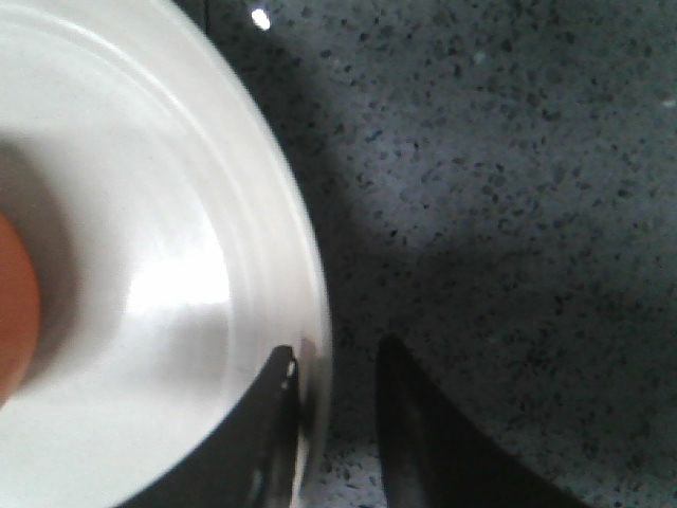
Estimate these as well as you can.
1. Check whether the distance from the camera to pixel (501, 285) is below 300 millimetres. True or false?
true
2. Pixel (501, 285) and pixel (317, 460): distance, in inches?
about 2.4 inches
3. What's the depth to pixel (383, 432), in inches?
about 4.0 inches
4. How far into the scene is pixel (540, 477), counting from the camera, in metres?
about 0.066 metres
